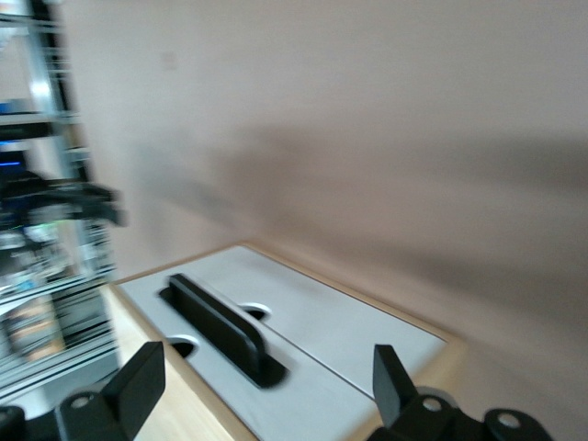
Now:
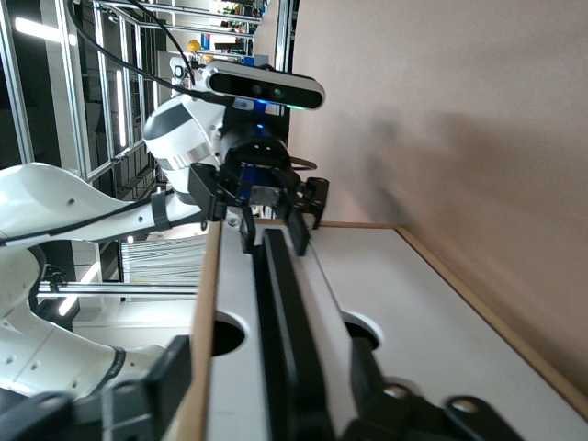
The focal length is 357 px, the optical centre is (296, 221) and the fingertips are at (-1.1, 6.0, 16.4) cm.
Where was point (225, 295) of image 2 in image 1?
[165, 327]
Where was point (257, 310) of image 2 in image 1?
[192, 327]
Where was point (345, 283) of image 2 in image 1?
[230, 291]
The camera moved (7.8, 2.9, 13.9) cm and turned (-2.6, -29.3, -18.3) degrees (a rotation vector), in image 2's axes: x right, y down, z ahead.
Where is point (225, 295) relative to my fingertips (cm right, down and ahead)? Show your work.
In image 1: (165, 327)
Lens distortion: small
With the camera's turn undone = (165, 327) rotated by (2.6, 29.3, 18.3) degrees = (329, 288)
Parallax in x = 329 - 225 = 104 px
Pixels from centre = 329 - 296 = 33 px
Depth = (focal length * move right - pixels from centre * move ahead) / parallax = (357 * 7.8 - 33 * 13.9) / 104 = (2784.6 - 458.7) / 104 = 2325.9 / 104 = 22.4 cm
Right of the camera = (x - centre x) * depth / focal length = (225 - 296) * 22.4 / 357 = -4.5 cm
Down from the camera = (y - centre y) * depth / focal length = (295 - 221) * 22.4 / 357 = 4.6 cm
Offset = (right, down, depth) - fingertips = (-4.5, 4.6, 22.4) - (-1.1, 6.0, 16.4) = (-3.4, -1.4, 6.0) cm
If I closed now, would that point be between the fingertips? no
